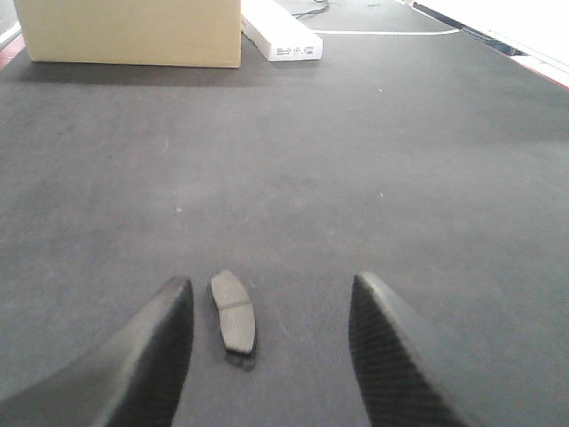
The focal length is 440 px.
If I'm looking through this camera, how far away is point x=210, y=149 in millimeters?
690 mm

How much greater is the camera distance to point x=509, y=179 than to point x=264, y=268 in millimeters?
190 mm

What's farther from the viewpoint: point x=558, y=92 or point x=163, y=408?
point x=558, y=92

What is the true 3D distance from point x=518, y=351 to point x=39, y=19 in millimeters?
1001 mm

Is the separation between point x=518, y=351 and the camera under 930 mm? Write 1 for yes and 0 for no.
1

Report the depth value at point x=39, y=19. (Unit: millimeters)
908 mm

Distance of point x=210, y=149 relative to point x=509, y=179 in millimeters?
458 mm

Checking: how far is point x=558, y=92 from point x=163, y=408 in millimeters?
1168 mm

